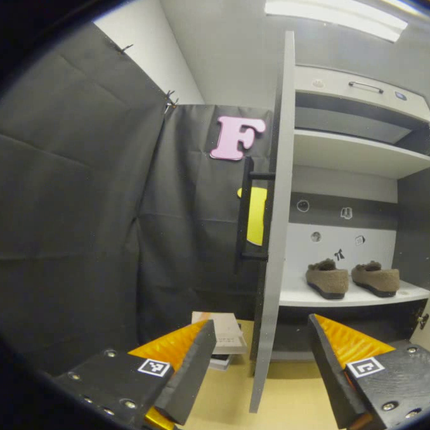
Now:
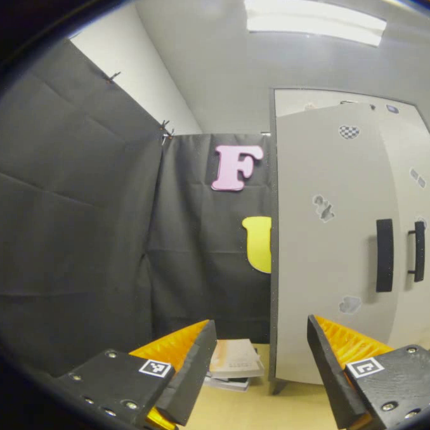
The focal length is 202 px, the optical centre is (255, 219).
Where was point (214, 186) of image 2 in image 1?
[212, 154]
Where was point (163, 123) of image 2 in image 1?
[168, 93]
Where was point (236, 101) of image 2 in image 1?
[244, 77]
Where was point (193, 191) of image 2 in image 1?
[191, 158]
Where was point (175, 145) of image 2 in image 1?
[178, 114]
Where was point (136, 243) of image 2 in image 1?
[128, 207]
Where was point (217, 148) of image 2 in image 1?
[220, 118]
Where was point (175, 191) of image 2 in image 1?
[173, 157]
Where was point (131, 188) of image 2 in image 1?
[129, 151]
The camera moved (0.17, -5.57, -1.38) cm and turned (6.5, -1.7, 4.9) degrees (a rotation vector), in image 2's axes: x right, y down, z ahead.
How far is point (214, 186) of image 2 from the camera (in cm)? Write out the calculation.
In image 1: (212, 154)
Lens distortion: too large to triangulate
Depth ~ 120.9 cm
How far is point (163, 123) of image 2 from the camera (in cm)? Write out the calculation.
In image 1: (168, 93)
Lens distortion: too large to triangulate
Depth ~ 124.1 cm
